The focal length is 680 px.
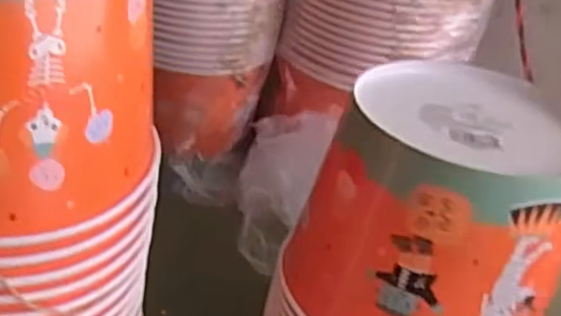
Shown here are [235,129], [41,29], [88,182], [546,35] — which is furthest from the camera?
[546,35]

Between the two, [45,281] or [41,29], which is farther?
[45,281]

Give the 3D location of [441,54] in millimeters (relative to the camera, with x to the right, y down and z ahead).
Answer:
(141, -94, 675)

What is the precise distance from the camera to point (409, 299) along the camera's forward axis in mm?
396

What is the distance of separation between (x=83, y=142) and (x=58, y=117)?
0.75 inches

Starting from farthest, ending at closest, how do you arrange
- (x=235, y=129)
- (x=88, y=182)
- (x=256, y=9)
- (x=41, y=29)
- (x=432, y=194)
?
1. (x=235, y=129)
2. (x=256, y=9)
3. (x=432, y=194)
4. (x=88, y=182)
5. (x=41, y=29)

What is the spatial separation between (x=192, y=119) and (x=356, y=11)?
18.4 centimetres

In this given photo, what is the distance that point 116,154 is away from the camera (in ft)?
0.999

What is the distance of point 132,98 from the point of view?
306mm

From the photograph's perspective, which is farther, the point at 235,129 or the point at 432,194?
the point at 235,129

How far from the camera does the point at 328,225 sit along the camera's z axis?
41.6 cm

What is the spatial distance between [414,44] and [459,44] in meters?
0.040

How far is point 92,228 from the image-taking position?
1.008 feet

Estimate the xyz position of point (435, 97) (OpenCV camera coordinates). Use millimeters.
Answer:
(89, -36, 440)

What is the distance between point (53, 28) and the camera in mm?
251

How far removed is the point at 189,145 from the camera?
695mm

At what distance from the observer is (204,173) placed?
2.320 feet

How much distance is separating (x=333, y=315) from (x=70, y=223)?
18.8cm

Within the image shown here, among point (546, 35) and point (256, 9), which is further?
point (546, 35)

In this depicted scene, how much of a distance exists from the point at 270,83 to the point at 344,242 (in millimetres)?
366

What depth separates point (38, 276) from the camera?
0.982 ft

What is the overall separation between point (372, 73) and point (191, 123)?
29.7 centimetres

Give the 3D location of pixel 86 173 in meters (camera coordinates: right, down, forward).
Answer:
(-0.085, 0.007, 0.291)
